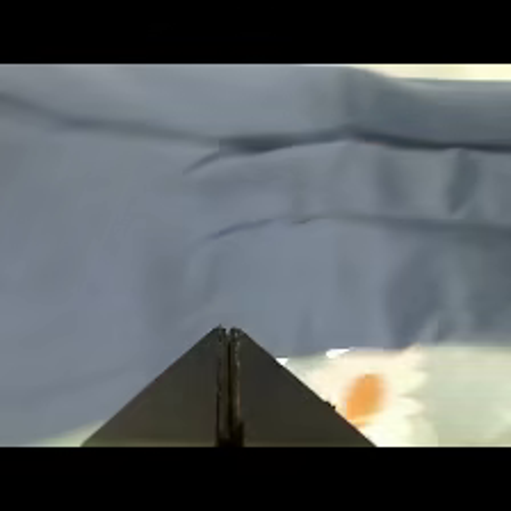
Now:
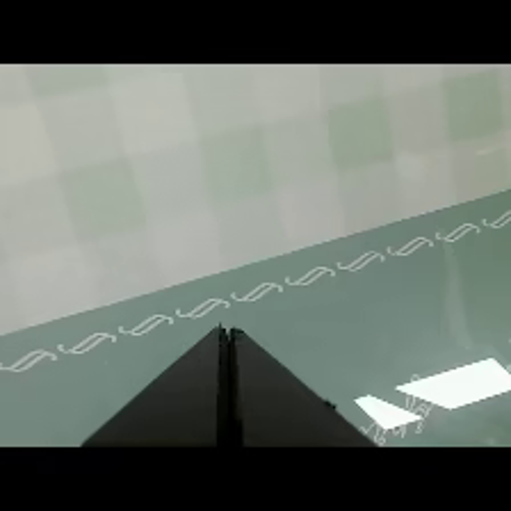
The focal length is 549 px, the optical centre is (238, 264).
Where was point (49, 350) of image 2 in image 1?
out of view
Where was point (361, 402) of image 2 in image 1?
out of view
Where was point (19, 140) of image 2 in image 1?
out of view
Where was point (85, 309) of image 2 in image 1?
out of view
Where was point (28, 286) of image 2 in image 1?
out of view
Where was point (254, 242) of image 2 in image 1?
out of view
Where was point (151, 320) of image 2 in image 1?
out of view
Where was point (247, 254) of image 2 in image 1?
out of view
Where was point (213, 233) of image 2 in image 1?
out of view
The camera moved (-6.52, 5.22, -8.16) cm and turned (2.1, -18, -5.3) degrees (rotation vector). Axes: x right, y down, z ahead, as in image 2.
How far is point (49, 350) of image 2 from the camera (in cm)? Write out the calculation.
In image 1: out of view, so can't triangulate
Estimated depth: about 31.1 cm
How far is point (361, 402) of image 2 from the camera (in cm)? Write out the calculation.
In image 1: out of view, so can't triangulate
Estimated depth: about 36.6 cm
